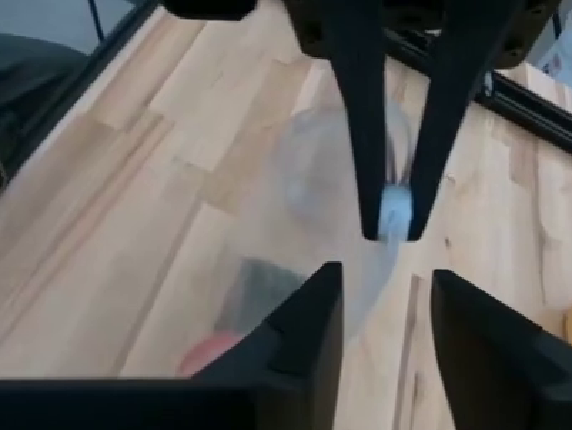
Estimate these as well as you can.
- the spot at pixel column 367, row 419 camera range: 39cm.
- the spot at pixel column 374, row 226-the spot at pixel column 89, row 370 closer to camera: The spot at pixel column 374, row 226.
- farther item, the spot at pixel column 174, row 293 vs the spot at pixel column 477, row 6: The spot at pixel column 174, row 293.
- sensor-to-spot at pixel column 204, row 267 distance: 41cm.
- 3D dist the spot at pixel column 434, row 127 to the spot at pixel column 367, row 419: 33cm.
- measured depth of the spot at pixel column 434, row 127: 12cm.
